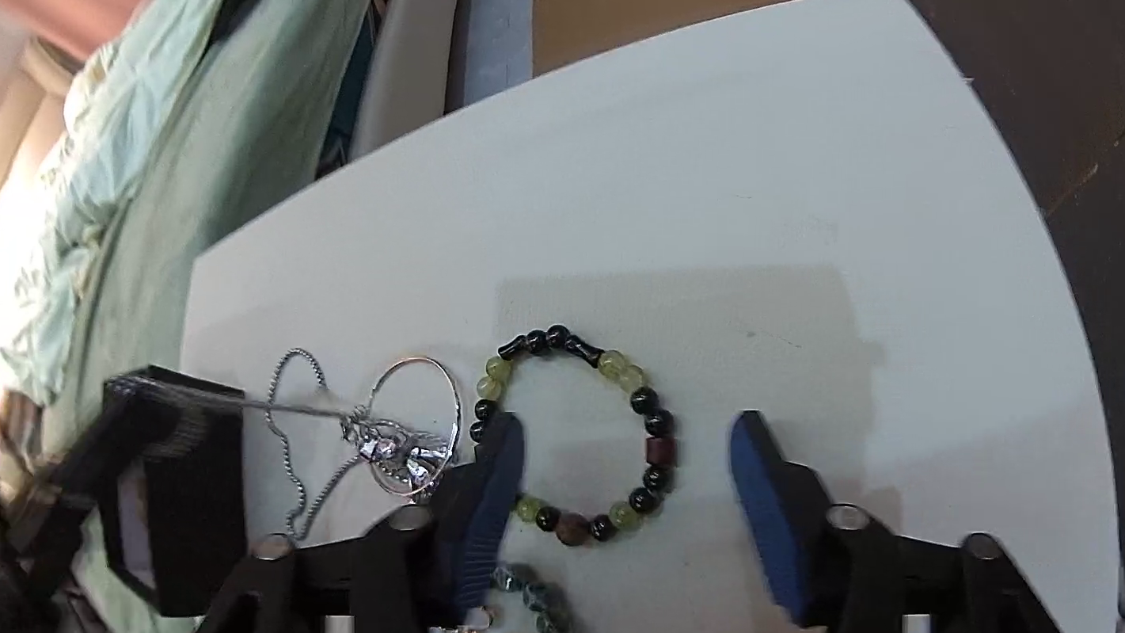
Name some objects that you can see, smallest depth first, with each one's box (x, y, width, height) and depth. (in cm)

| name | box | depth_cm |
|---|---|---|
| black green beaded bracelet | [469, 325, 207, 222] | 12.5 |
| silver chain necklace | [264, 348, 197, 195] | 15.0 |

